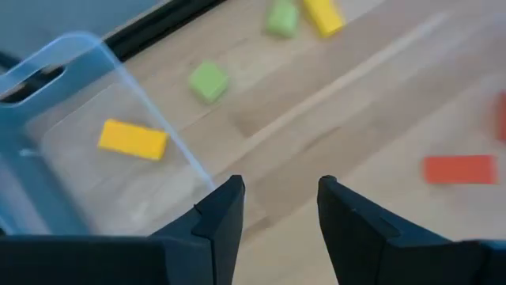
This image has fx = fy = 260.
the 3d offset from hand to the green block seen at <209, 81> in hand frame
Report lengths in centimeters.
5.7 cm left / 2.8 cm up / 16.4 cm forward

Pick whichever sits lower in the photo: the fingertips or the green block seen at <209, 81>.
the fingertips

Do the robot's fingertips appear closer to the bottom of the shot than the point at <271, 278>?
no

